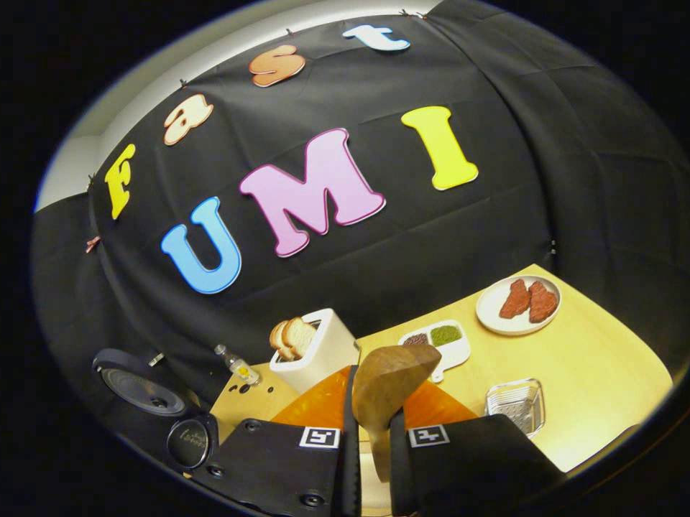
1. What's the depth of the point at (291, 112) in this frame?
54.5 centimeters
2. Depth check: is the point at (533, 292) in front of the point at (246, 213) from the camera's point of view?
yes
3. Camera distance of the point at (336, 197)?
62.1 centimeters
4. What is the true 3D distance from the point at (246, 213) to the point at (547, 337)?
82.5 centimeters
